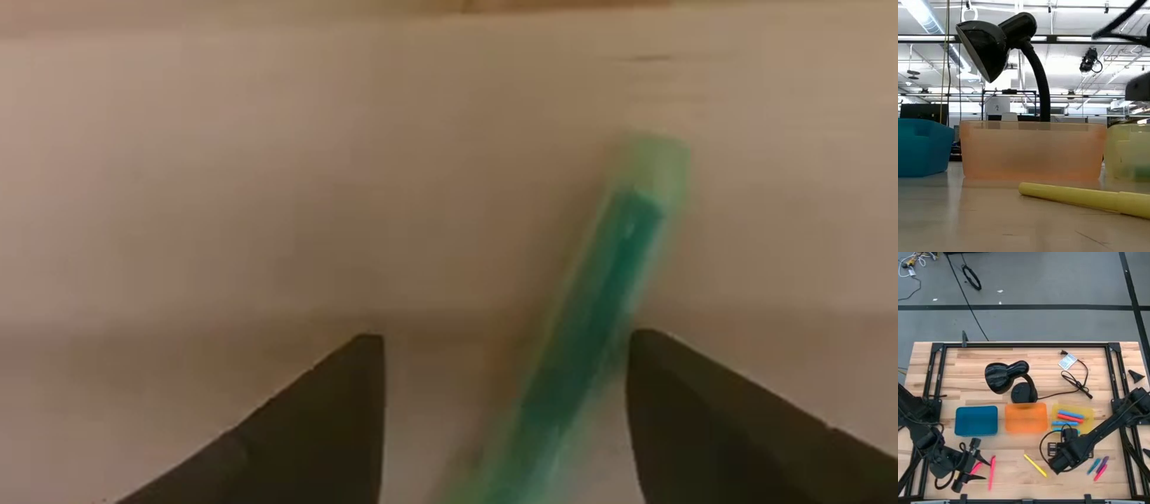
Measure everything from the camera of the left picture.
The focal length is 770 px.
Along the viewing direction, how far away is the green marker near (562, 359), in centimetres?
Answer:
approximately 11.5 centimetres
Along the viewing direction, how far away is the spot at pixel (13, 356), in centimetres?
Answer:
approximately 11.5 centimetres
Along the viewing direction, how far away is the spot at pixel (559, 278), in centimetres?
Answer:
approximately 11.3 centimetres
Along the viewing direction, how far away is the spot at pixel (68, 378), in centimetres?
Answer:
approximately 11.6 centimetres
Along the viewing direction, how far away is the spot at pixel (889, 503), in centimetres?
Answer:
approximately 6.1 centimetres
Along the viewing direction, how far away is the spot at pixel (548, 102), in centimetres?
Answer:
approximately 10.7 centimetres
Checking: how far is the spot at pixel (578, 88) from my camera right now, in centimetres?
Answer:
approximately 10.7 centimetres
